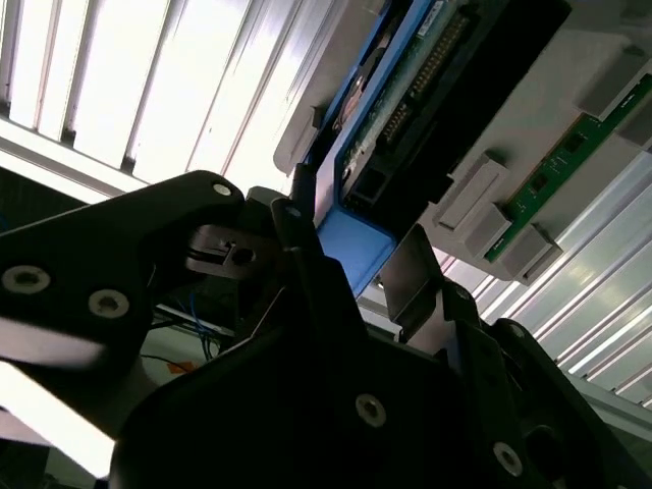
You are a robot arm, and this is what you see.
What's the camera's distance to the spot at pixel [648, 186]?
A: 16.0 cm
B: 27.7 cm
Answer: B
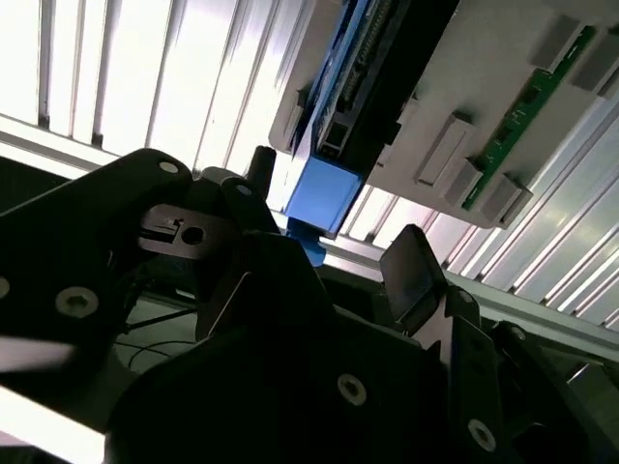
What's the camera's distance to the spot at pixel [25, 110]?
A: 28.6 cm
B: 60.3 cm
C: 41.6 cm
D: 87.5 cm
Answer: A
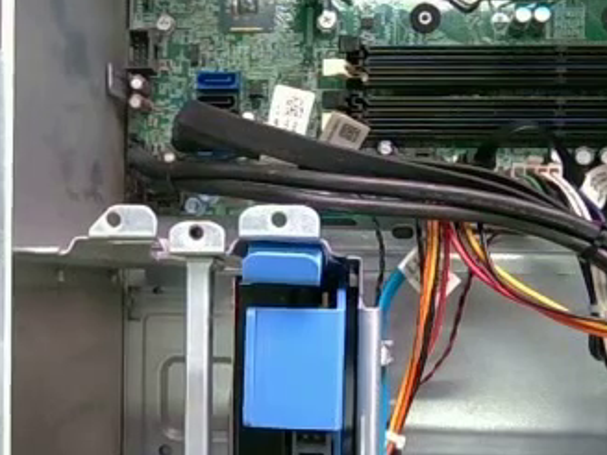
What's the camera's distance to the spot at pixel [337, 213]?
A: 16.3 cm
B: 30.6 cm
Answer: B
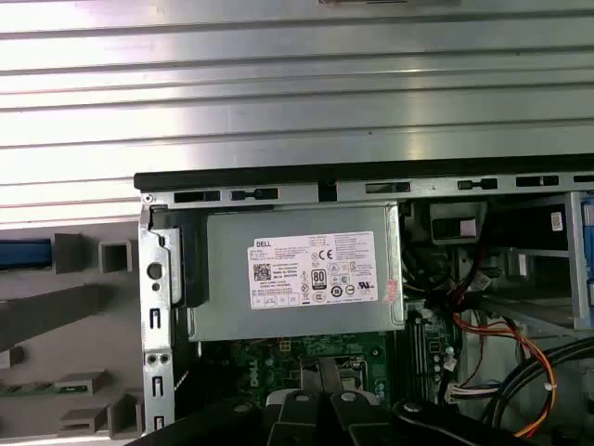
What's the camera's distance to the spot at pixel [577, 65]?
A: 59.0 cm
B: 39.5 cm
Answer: B
